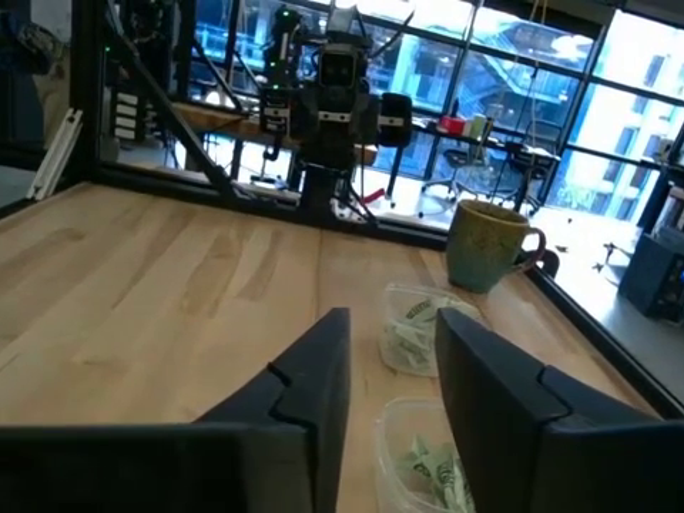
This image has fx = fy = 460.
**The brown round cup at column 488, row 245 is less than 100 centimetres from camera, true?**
yep

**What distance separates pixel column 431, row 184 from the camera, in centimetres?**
~447.5 centimetres

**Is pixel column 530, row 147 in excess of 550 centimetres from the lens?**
nope

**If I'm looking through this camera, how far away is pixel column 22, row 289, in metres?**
~0.424 metres

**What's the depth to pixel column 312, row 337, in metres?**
~0.090 metres

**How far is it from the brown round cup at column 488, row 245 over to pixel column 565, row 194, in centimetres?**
~452.3 centimetres

